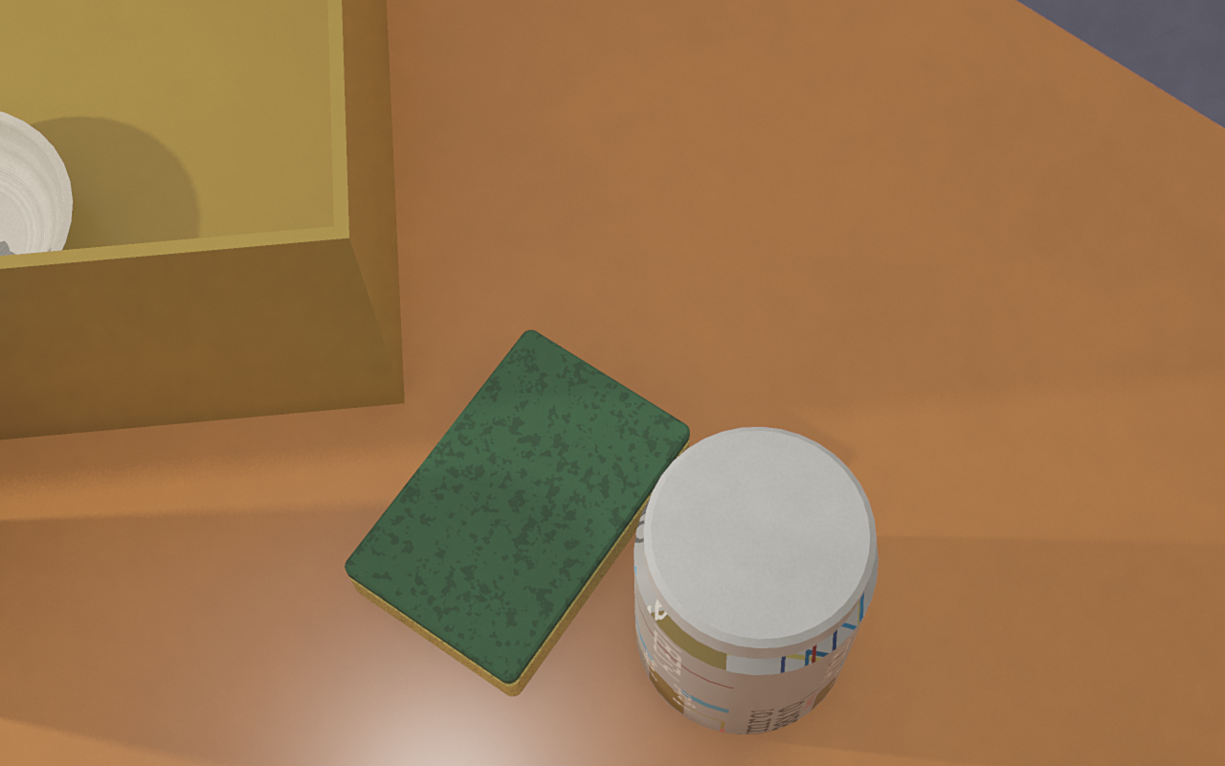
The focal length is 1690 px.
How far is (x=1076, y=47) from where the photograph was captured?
2.110 feet

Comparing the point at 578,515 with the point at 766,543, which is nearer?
the point at 766,543

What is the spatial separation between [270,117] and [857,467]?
0.832 ft

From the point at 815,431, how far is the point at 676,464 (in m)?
0.125

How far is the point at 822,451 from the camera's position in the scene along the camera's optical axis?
0.469 m

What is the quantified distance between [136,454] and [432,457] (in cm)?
10.9

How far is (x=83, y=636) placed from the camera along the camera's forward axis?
1.830ft

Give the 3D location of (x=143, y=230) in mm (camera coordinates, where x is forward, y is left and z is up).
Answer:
(615, 171, 55)

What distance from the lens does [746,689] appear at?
481 mm

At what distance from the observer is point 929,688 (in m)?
0.546

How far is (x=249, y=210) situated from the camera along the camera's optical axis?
0.618m

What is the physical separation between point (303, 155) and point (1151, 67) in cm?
108.6

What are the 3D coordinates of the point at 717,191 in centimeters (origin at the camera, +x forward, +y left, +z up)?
(62.1, -3.8, 7.0)

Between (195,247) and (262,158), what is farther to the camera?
(262,158)

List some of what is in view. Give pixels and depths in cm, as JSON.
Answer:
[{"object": "jar", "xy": [751, 578], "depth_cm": 45.4}]

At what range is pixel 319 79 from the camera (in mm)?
640

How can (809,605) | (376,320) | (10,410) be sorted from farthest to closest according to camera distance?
(10,410), (376,320), (809,605)

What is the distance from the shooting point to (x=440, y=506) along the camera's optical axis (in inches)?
21.57
